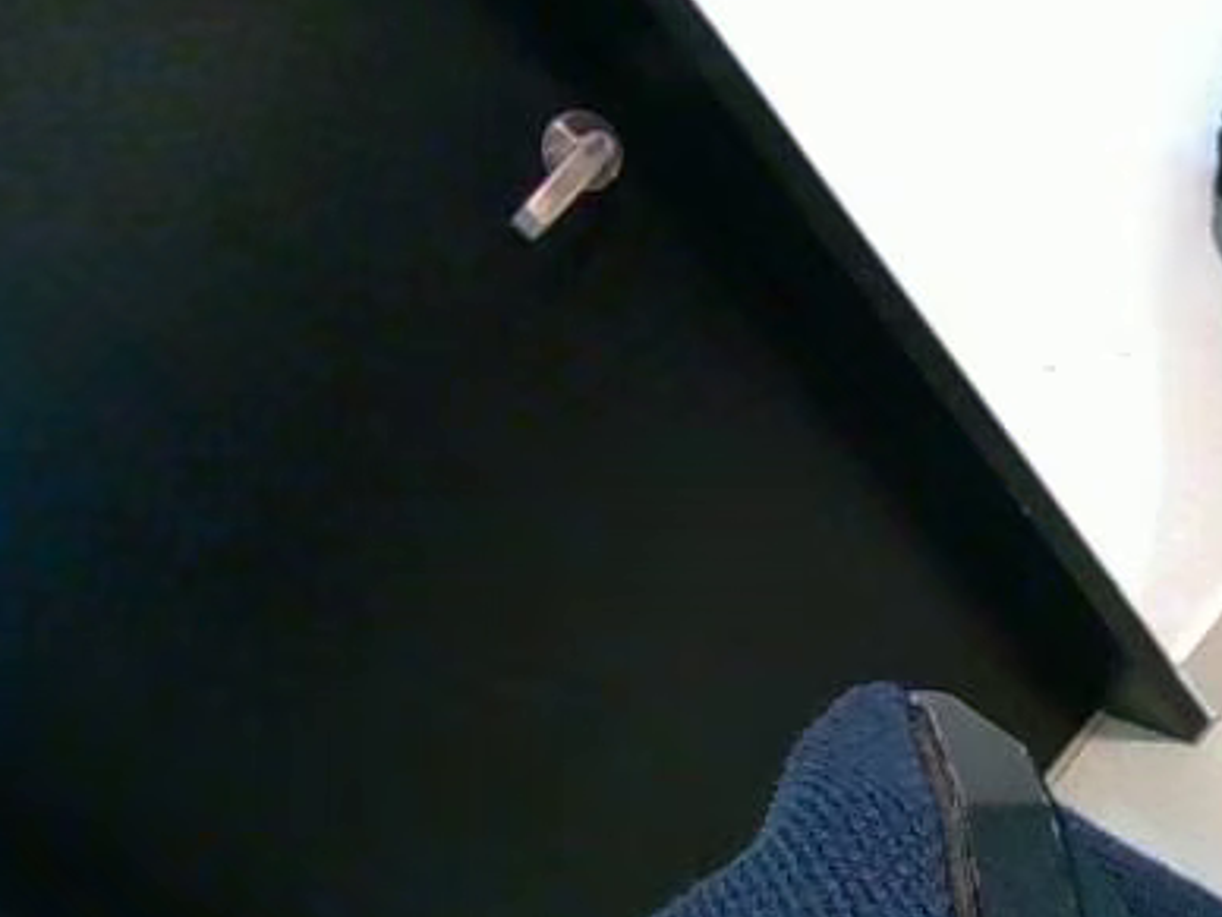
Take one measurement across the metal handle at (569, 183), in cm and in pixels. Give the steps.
Physical size ≈ 9.6 cm
Edge pixels: (556, 221), (595, 115)
Size in the image = sqrt((595 - 556)^2 + (221 - 115)^2) = 113 px
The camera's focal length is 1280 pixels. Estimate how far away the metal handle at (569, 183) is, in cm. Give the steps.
Distance = focal length * physical size / size in the image = 1280 * 9.6 / 113 = 108.7 cm
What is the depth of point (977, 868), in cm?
8.2
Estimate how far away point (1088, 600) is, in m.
1.231
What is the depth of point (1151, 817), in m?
1.289
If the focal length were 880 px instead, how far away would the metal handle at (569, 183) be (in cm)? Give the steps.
Distance = focal length * physical size / size in the image = 880 * 9.6 / 113 = 74.8 cm
